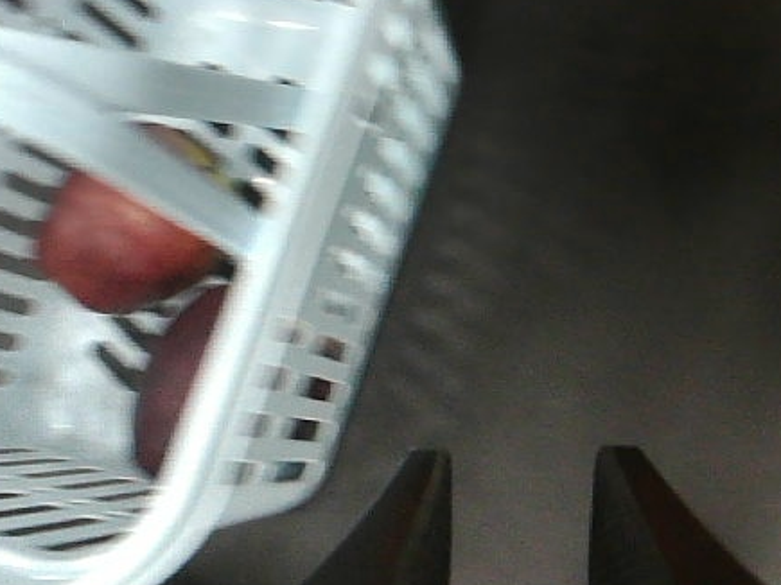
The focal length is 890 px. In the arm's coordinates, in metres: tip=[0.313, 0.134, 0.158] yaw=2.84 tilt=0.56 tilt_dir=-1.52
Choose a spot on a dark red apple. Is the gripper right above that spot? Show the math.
Dark red apple: at (175, 357)
Where the gripper would land: (638, 464)
Error right in the image ≈ -0.170 m
Error up in the image ≈ 0.037 m
Image right, in the arm's axes = (cos(yaw), sin(yaw)) = (cos(2.84), sin(2.84)) = (-0.955, 0.297)
Image up, in the arm's axes = (-sin(yaw), cos(yaw)) = (-0.297, -0.955)
Move = error right × image right + error up × image up = -0.170 × (-0.955, 0.297) + 0.037 × (-0.297, -0.955) = (0.151, -0.086) m
Target = tip + move = (0.313, 0.134) + (0.151, -0.086) = (0.464, 0.048) m
Length of the move = √(0.151² + (-0.086)²) = 0.174 m
Lined up (within 0.02 m)? 0.174 ≥ 0.02, so no
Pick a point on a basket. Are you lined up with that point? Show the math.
Basket: at (263, 24)
Where the gripper would land: (638, 464)
Error right in the image ≈ -0.182 m
Error up in the image ≈ 0.206 m
Image right, in the arm's axes = (cos(yaw), sin(yaw)) = (cos(2.84), sin(2.84)) = (-0.955, 0.297)
Image up, in the arm's axes = (-sin(yaw), cos(yaw)) = (-0.297, -0.955)
Move = error right × image right + error up × image up = -0.182 × (-0.955, 0.297) + 0.206 × (-0.297, -0.955) = (0.113, -0.251) m
Target = tip + move = (0.313, 0.134) + (0.113, -0.251) = (0.426, -0.117) m
Length of the move = √(0.113² + (-0.251)²) = 0.275 m
Lined up (within 0.02 m)? 0.275 ≥ 0.02, so no
